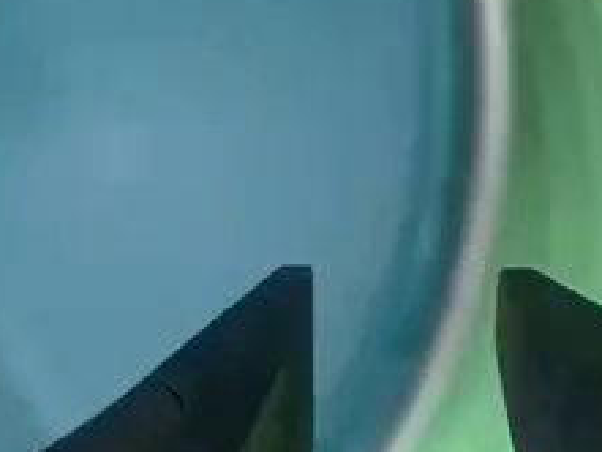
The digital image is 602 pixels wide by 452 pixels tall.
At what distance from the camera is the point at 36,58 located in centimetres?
20.6

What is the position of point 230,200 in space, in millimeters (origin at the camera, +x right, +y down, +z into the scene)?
(-14, -5, 177)

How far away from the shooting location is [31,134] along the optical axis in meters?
0.209

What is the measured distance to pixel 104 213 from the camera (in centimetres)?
19.9

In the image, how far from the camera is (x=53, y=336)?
20.8cm

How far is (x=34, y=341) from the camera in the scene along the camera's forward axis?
0.211 meters

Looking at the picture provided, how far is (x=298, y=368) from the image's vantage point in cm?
8.5

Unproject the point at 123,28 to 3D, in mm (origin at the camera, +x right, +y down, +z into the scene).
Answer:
(-38, -43, 190)

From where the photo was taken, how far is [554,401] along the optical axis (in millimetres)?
92

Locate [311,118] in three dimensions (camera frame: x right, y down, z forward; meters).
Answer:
(0.002, -0.020, 0.162)

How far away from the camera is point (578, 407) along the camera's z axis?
0.085 metres

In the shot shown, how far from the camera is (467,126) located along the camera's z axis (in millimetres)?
120
